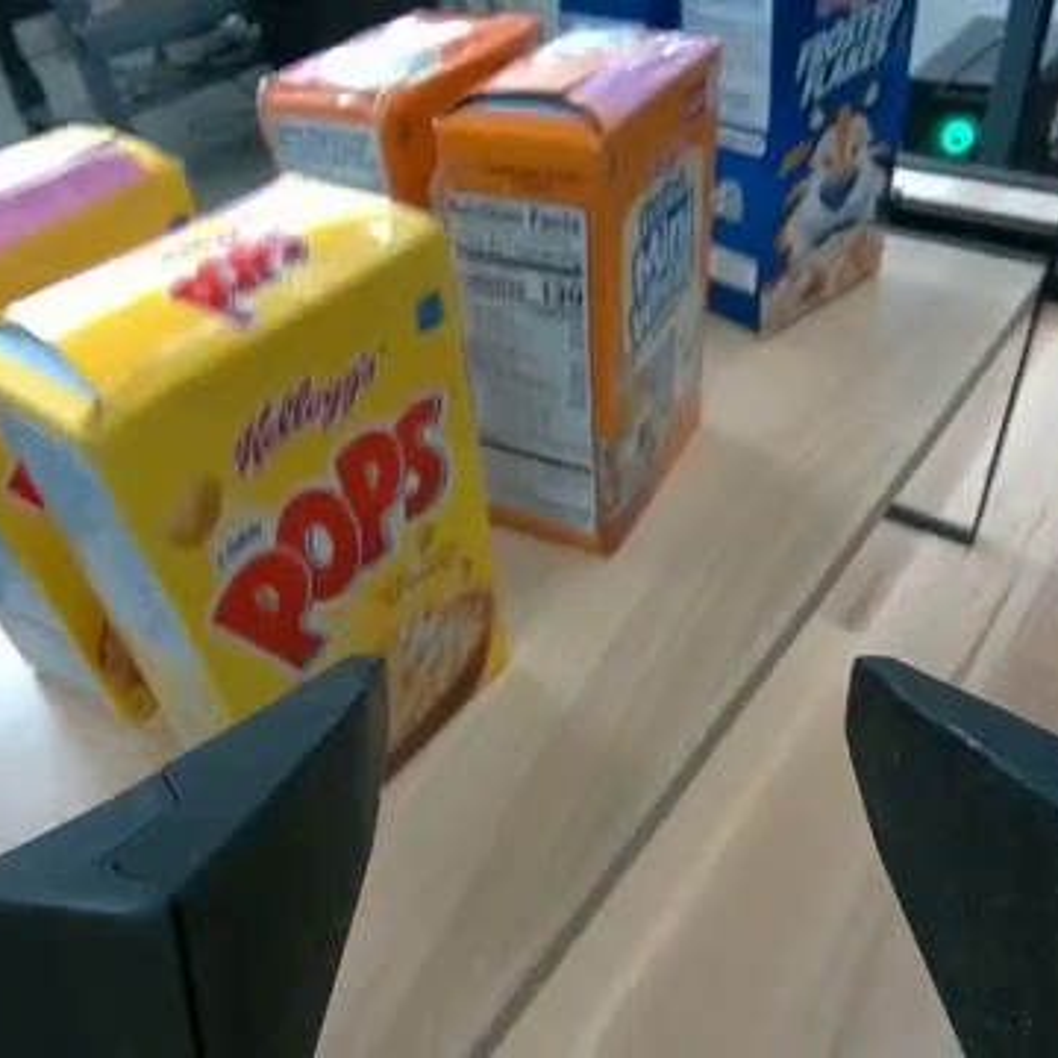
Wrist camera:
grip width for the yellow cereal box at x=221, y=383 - 0.076m
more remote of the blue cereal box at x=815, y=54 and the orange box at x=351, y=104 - The blue cereal box
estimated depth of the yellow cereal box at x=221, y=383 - 0.144m
